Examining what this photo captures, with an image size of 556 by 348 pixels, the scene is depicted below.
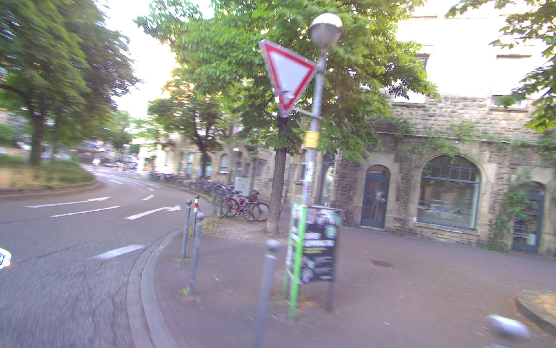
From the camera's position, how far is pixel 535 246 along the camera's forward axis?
1087cm

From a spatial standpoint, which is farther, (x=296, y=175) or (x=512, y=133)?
(x=296, y=175)

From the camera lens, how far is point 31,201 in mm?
9093

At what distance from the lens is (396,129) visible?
39.3 feet

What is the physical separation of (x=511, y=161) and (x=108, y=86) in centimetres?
1817

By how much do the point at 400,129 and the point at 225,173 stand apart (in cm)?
2173

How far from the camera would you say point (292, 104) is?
330 centimetres

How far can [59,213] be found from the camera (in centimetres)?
743

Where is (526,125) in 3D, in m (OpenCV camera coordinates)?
(4.71, -1.02, 5.43)

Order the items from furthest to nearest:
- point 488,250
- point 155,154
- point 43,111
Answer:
point 155,154 → point 43,111 → point 488,250

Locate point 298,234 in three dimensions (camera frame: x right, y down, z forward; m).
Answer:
(0.61, 1.56, 8.78)

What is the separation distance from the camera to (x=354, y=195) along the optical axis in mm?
12423

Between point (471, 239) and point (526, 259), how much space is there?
175 cm

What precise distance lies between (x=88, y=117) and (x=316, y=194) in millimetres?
15561

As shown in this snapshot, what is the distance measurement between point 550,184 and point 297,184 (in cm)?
1168

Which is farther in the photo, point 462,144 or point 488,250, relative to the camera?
point 462,144

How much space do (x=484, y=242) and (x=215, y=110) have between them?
18.4 m

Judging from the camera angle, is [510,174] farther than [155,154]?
No

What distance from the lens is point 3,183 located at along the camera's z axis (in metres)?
9.28

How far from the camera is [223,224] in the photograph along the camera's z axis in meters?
8.88

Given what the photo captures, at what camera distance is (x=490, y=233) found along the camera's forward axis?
11.0 m

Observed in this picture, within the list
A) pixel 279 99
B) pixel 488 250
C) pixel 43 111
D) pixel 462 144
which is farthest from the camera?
pixel 43 111

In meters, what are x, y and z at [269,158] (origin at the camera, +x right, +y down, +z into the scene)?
(-0.79, -1.83, 23.62)
